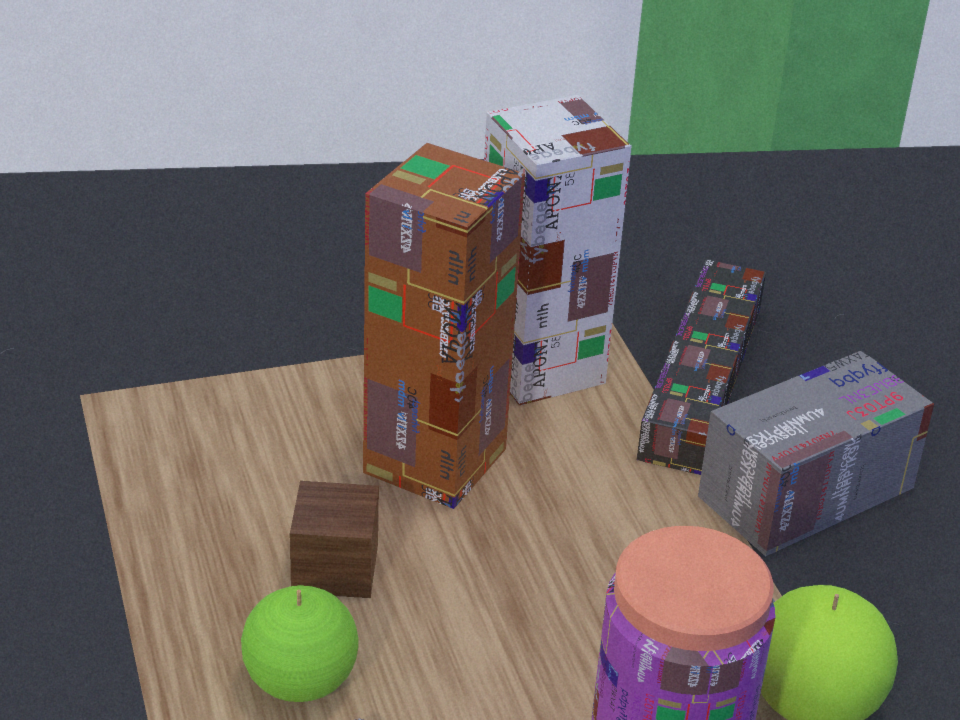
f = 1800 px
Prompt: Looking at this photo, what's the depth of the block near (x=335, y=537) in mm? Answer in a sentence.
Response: Measured from the camera, the block near (x=335, y=537) is 1071 millimeters away.

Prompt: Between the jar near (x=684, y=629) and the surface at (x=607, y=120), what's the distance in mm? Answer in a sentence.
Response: The distance from the jar near (x=684, y=629) to the surface at (x=607, y=120) is 2364 millimeters.

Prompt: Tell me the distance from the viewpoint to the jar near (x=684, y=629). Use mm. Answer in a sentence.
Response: The range from the camera to the jar near (x=684, y=629) is 878 millimeters.

